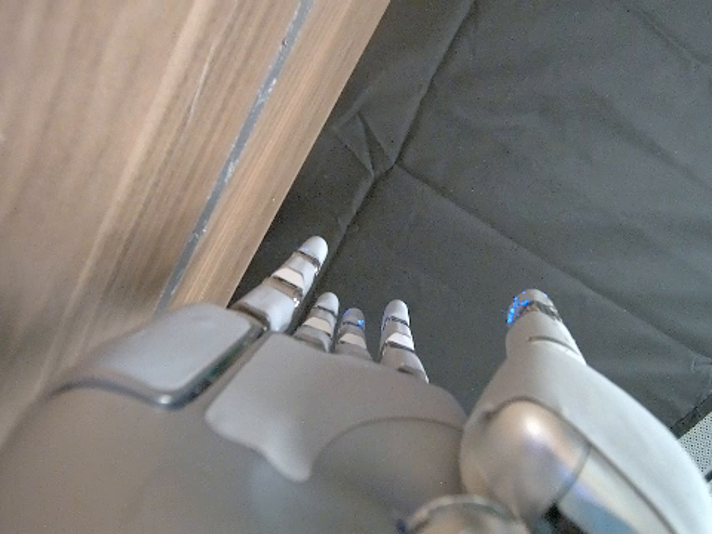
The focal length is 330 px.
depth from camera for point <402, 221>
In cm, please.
Roughly 49.0 cm from the viewpoint.
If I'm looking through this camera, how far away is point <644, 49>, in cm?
About 40.1 cm.
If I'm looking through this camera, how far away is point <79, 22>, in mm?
80 mm.
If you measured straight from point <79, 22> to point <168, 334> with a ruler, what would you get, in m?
It comes to 0.067 m.
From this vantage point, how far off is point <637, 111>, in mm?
That's 424 mm.
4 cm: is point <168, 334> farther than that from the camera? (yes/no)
yes
